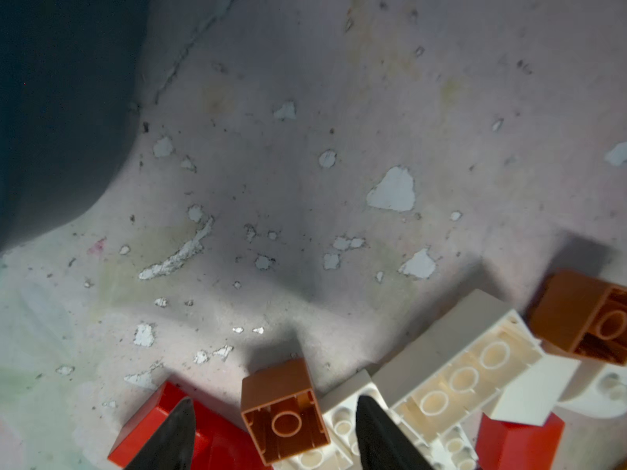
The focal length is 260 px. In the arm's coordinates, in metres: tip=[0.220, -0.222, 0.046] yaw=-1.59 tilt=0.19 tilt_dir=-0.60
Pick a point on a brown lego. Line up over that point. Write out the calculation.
Brown lego: pixel (280, 410)
Going straight down, the gripper lands at: (264, 344)
Offset right in the image ≈ 0.005 m
Offset up in the image ≈ -0.016 m
Image right, in the arm's axes = (cos(yaw), sin(yaw)) = (cos(-1.59), sin(-1.59)) = (-0.019, -1.000)
Image up, in the arm's axes = (-sin(yaw), cos(yaw)) = (1.000, -0.019)
Move = offset right * image right + offset up * image up = 0.005 * (-0.019, -1.000) + (-0.016) * (1.000, -0.019) = (-0.016, -0.005) m
Target = tip + move = (0.220, -0.222) + (-0.016, -0.005) = (0.204, -0.227) m
Length of the move = sqrt((-0.016)^2 + (-0.005)^2) = 0.017 m
Lined up already (within 0.02 m)? 0.017 < 0.02, so yes
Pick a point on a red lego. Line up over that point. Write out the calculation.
Red lego: pixel (513, 446)
Going straight down, the gripper lands at: (264, 344)
Offset right in the image ≈ 0.131 m
Offset up in the image ≈ -0.054 m
Image right, in the arm's axes = (cos(yaw), sin(yaw)) = (cos(-1.59), sin(-1.59)) = (-0.019, -1.000)
Image up, in the arm's axes = (-sin(yaw), cos(yaw)) = (1.000, -0.019)
Move = offset right * image right + offset up * image up = 0.131 * (-0.019, -1.000) + (-0.054) * (1.000, -0.019) = (-0.056, -0.130) m
Target = tip + move = (0.220, -0.222) + (-0.056, -0.130) = (0.164, -0.352) m
Length of the move = sqrt((-0.056)^2 + (-0.130)^2) = 0.142 m
Lined up already (within 0.02 m)? 0.142 >= 0.02, so no
